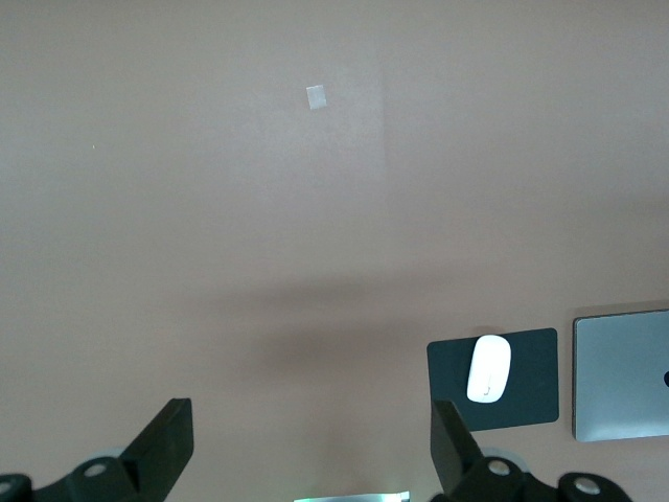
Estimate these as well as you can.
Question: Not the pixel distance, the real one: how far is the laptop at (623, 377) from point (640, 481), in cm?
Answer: Just about 20.1 cm.

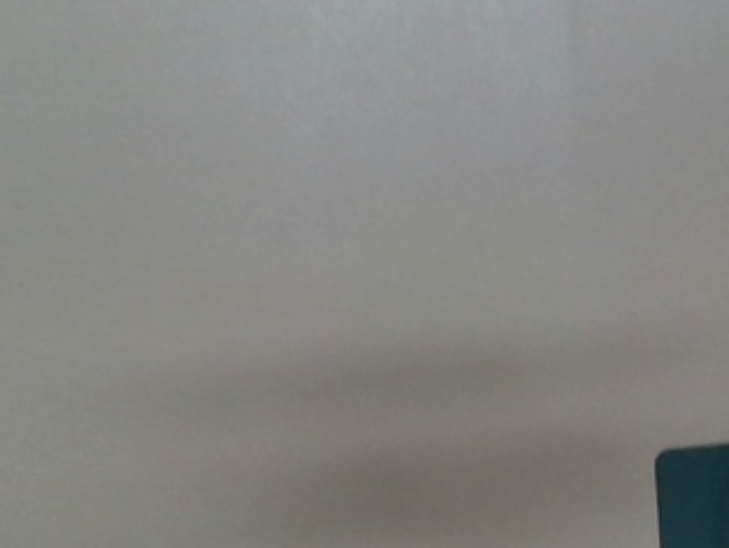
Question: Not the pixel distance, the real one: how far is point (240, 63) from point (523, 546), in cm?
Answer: Just about 39.2 cm.

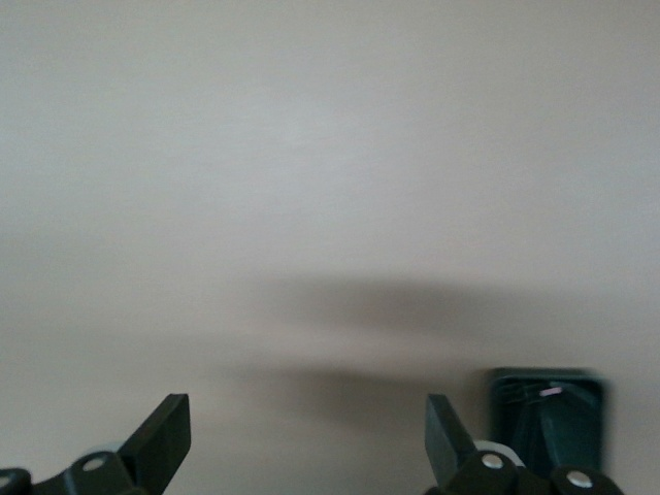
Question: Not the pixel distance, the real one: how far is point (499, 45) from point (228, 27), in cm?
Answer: Just about 17.3 cm.

